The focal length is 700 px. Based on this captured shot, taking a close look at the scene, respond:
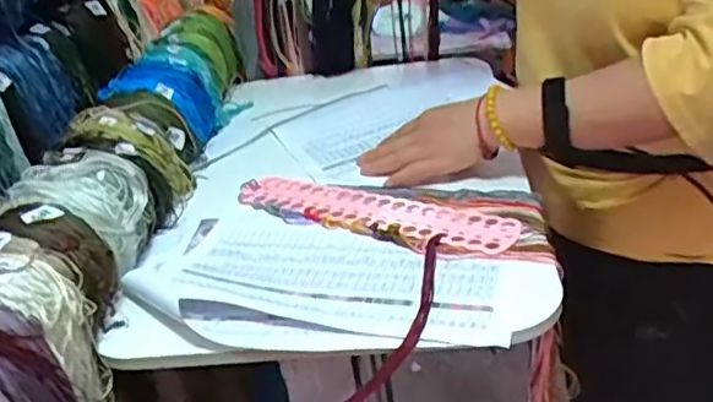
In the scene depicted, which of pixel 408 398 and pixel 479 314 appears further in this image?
pixel 408 398

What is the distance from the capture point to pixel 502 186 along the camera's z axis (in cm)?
64.6

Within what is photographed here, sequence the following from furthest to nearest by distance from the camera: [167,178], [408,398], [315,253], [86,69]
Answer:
1. [408,398]
2. [86,69]
3. [167,178]
4. [315,253]

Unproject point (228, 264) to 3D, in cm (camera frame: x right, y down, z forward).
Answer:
(-11.1, 5.5, 60.9)

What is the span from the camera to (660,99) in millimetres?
562

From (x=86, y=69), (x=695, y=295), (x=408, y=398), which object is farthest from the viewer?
(x=408, y=398)

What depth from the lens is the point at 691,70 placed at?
0.550 metres

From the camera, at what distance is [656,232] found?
0.776 meters

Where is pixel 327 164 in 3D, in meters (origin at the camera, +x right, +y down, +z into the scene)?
(-0.031, -0.038, 0.747)

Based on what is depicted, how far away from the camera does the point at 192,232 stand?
2.209 ft

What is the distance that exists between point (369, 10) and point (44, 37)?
40.8cm

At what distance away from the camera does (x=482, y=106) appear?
0.642 meters

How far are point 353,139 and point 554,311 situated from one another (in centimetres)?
33.2

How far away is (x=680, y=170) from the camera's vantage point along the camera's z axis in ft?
2.414

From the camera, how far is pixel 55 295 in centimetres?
49.9

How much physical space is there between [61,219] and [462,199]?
34.0 centimetres

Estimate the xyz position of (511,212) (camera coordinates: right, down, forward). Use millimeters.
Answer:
(136, 10, 617)

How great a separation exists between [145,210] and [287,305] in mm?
187

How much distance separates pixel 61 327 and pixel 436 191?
13.33 inches

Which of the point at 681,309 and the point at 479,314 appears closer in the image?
the point at 479,314

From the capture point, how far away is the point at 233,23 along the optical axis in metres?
0.932

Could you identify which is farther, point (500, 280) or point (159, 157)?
point (159, 157)

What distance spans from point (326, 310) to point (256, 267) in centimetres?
9.1
